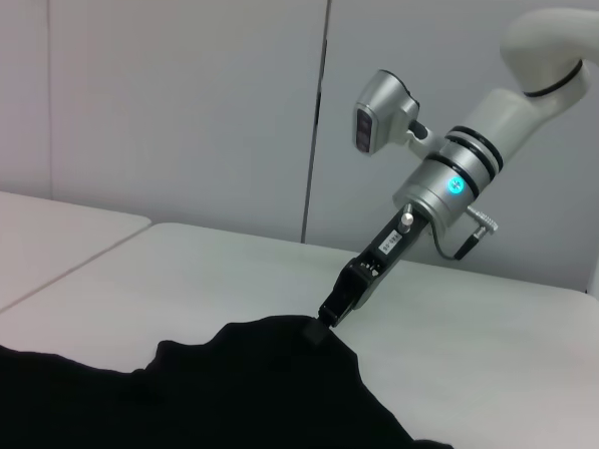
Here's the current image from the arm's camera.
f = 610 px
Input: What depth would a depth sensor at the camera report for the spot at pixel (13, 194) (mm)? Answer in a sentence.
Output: The camera is 909 millimetres from the spot at pixel (13, 194).
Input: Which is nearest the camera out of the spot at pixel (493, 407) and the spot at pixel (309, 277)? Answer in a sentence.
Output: The spot at pixel (493, 407) is in front.
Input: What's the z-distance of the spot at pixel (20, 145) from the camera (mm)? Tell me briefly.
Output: Depth: 907 millimetres.
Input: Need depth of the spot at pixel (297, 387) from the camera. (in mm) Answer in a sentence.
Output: The spot at pixel (297, 387) sits about 469 millimetres away.
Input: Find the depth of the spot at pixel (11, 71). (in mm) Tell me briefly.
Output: About 877 millimetres from the camera.
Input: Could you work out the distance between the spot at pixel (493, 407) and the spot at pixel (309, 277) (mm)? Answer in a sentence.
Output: The distance is about 287 millimetres.
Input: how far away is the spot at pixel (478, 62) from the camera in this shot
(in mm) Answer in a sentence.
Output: That's 765 millimetres.
